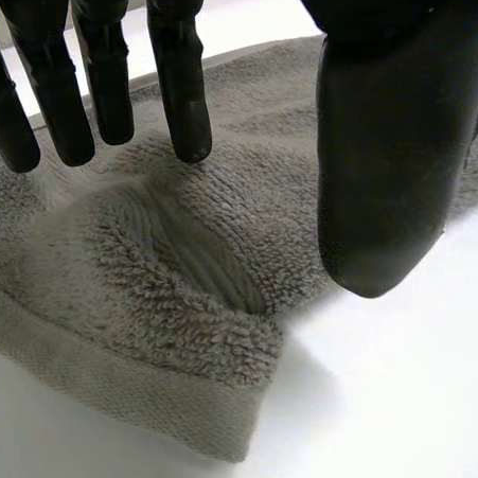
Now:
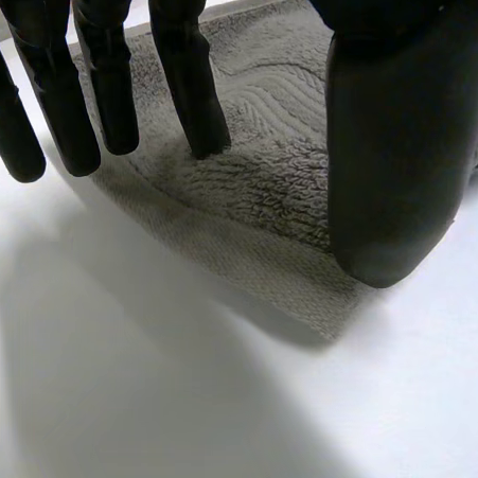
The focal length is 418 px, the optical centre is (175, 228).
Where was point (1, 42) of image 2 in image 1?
out of view
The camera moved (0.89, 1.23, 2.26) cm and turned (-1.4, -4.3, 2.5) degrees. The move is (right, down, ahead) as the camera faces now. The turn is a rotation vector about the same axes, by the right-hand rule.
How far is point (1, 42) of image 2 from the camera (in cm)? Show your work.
In image 1: out of view, so can't triangulate
Estimated depth ≈ 58.5 cm
